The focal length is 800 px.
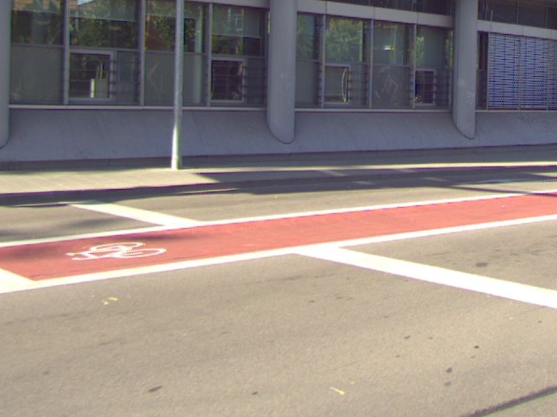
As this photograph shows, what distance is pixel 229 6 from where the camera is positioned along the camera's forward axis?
1754cm

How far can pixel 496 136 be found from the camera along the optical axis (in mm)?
21504

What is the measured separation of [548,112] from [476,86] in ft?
10.3

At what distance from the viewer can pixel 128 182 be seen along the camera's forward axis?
1305cm

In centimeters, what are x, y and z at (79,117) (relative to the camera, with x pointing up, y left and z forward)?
(167, 372, 1553)

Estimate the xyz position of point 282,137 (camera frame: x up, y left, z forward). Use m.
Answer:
(1.49, -0.11, 17.48)

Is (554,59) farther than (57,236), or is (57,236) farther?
(554,59)

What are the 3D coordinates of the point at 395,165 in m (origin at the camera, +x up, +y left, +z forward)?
(0.86, -2.44, 16.61)

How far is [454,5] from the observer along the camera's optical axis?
69.2 ft

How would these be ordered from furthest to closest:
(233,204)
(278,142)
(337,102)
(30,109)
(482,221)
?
(337,102) → (278,142) → (30,109) → (233,204) → (482,221)

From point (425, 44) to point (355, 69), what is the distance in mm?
2722

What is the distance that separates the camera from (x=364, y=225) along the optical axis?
376 inches

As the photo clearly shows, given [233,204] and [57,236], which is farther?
[233,204]

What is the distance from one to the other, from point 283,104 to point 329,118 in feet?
5.23

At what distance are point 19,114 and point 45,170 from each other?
4.72 ft

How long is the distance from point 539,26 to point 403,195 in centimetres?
1323

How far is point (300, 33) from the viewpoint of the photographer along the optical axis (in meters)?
18.7

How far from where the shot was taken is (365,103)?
19.7 metres

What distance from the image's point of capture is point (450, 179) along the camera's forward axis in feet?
49.9

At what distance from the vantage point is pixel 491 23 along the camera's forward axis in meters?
21.8

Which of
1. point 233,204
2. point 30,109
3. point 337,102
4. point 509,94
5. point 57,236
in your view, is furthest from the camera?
point 509,94

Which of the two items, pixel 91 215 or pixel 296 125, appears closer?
pixel 91 215

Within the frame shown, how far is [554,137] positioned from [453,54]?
4362mm
